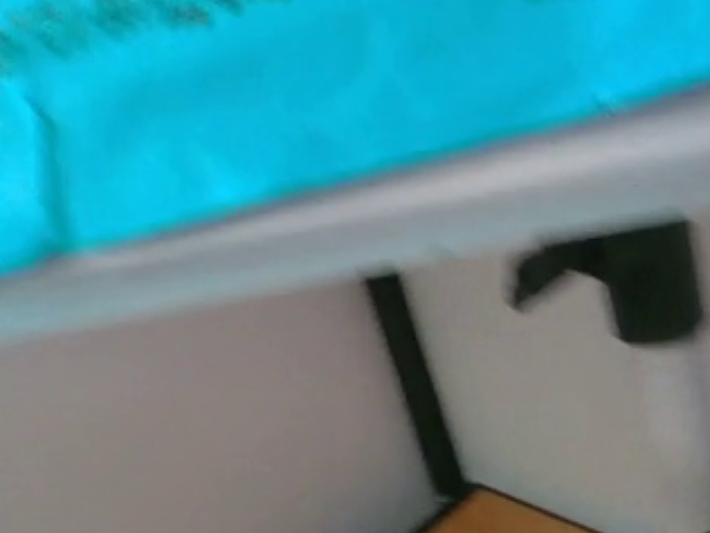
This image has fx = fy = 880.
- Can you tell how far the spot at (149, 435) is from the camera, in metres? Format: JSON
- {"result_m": 0.772}
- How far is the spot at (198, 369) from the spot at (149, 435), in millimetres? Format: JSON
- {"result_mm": 73}
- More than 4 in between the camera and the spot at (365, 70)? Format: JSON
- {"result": true}
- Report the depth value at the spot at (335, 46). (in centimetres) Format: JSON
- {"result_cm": 16.1}
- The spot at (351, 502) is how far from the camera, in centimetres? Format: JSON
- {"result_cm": 92.7}
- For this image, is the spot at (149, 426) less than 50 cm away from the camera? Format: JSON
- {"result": false}
